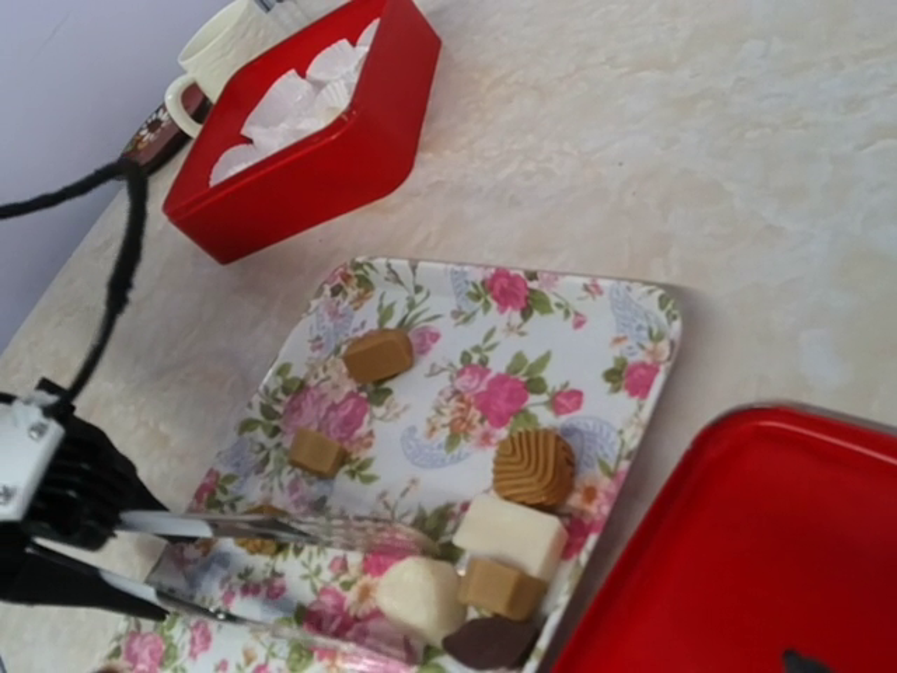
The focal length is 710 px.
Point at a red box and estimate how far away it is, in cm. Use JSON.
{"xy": [356, 160], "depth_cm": 41.9}
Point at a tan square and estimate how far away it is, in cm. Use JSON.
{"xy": [316, 454], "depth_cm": 30.8}
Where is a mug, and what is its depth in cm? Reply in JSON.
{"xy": [241, 31], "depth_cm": 59.6}
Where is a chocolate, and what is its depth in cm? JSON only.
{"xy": [487, 644], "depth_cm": 22.0}
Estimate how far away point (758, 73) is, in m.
0.317
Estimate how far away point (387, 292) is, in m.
0.376
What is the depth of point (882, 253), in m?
0.232
